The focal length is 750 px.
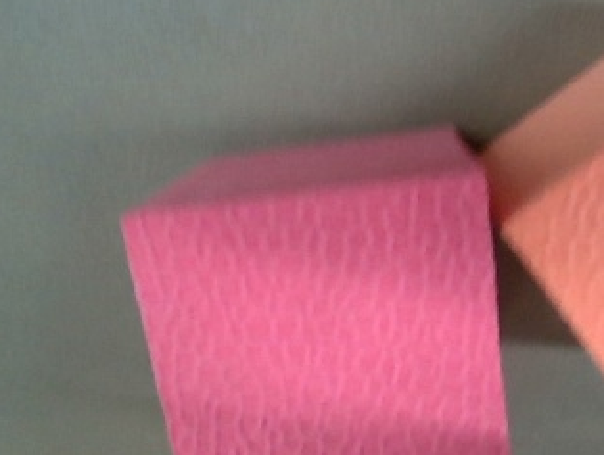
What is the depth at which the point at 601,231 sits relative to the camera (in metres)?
0.12

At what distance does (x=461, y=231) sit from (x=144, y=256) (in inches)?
2.05

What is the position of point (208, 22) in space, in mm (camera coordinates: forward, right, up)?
(176, -22, 48)

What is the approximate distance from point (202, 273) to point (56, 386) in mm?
101

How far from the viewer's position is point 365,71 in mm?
174

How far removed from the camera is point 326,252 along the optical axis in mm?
122

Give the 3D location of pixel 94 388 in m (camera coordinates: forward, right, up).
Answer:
(0.204, -0.055, -0.043)

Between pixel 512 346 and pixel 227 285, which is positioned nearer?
pixel 227 285

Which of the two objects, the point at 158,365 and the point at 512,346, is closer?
the point at 158,365

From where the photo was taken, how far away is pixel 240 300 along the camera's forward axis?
125 millimetres

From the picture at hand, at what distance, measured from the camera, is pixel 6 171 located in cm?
19.1

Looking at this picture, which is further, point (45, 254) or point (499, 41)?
point (45, 254)

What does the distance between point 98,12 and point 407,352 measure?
111 millimetres

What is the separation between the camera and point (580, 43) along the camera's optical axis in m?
0.17

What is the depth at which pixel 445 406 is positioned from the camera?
126 millimetres

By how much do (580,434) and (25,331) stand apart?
14.9 cm

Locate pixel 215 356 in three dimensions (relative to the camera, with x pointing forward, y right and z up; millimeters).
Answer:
(128, -14, -22)

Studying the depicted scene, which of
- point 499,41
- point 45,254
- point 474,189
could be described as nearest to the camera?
point 474,189

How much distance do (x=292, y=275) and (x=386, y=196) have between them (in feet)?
0.07

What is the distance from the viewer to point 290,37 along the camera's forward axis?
0.572ft

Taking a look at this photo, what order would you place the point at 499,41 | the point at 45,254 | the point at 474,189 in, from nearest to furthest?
the point at 474,189 → the point at 499,41 → the point at 45,254

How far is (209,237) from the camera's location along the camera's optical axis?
4.86 inches
